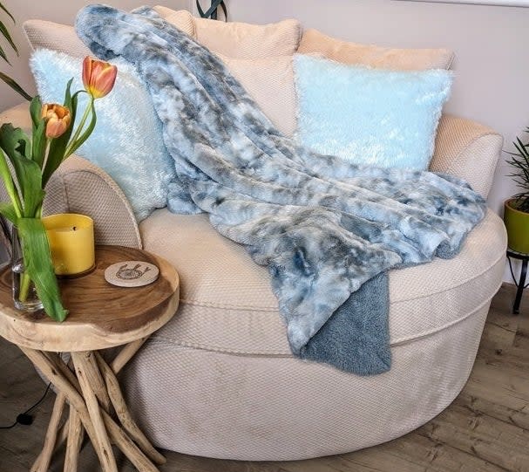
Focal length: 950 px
direct distance the yellow candle seen at (71, 242)–point (320, 345) = 0.66 m
distance between the faux fur throw blanket seen at (288, 194) and the glass vase seen at (22, 279) = 0.90 m
the faux fur throw blanket seen at (288, 194) depth (from camera) = 2.75 m
the yellow candle seen at (71, 242) depth from viewpoint = 2.20 m
lens-to-light blue fluffy pillow seen at (115, 129) distance = 2.57 m
the glass vase seen at (22, 279) distance from lens = 2.11 m
depth at point (320, 345) = 2.38 m
